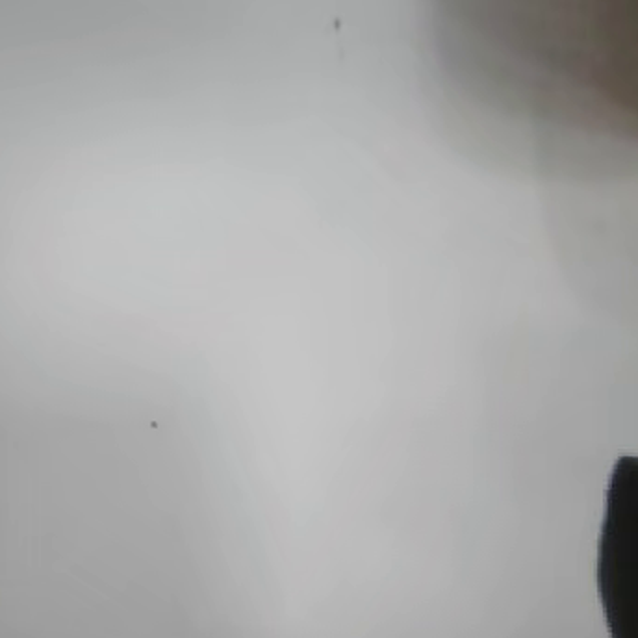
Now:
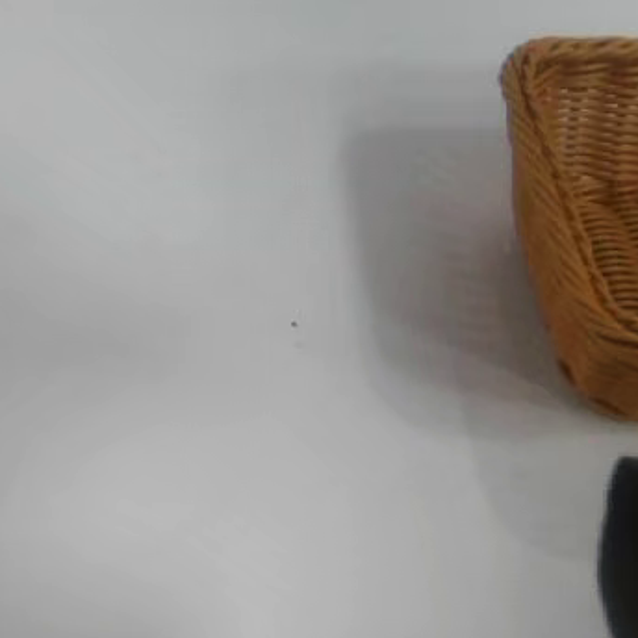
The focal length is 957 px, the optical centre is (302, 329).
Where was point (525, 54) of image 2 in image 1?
out of view
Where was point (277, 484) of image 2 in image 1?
[312, 231]
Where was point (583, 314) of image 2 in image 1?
out of view
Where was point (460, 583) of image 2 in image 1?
[517, 352]
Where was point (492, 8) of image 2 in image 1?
out of view
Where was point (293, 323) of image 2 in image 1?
[337, 20]
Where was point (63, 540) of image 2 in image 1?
[67, 292]
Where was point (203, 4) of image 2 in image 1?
out of view
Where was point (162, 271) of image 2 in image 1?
out of view
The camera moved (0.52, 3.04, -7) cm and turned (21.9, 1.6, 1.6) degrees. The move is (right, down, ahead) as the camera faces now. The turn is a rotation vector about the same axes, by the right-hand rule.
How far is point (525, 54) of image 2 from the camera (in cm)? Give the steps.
Same point in image 1: out of view, so can't triangulate
Depth by eye ≈ 45.4 cm
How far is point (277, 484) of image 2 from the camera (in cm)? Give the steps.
Same point in image 1: (312, 231)
Lens distortion: small
Corrected for the turn = (312, 231) rotated by (-21.9, -1.6, -1.6) degrees = (287, 604)
Parallax in y = 604 − 484 = 120 px
Pixels from centre = 604 − 329 = 275 px
Depth = (focal length × move down − pixels from centre × move ahead) / parallax = (957 × 3.04 − 275 × (-7)) / 120 = (2909.28 − (-1925)) / 120 = 4834.28 / 120 = 40.3 cm
